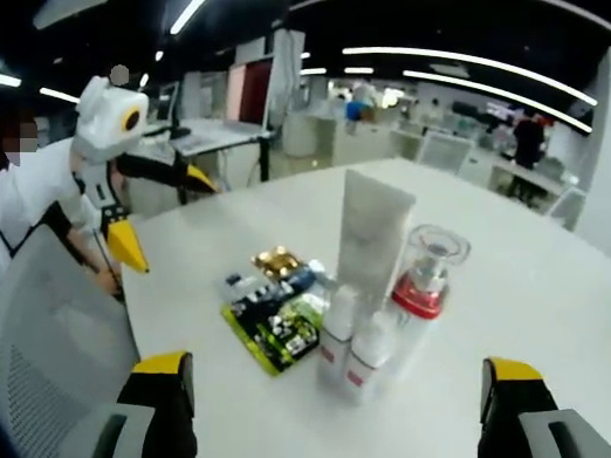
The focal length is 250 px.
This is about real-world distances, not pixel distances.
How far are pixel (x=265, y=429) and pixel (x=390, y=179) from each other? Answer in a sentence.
The 3D distance between pixel (x=265, y=429) and pixel (x=390, y=179) comes to 30.8 in.
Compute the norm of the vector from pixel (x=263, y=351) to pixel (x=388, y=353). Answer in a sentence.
Pixel (x=263, y=351) and pixel (x=388, y=353) are 5.8 in apart.
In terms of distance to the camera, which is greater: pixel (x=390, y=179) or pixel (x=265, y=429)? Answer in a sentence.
Looking at pixel (x=390, y=179) and pixel (x=265, y=429), the one further back is pixel (x=390, y=179).
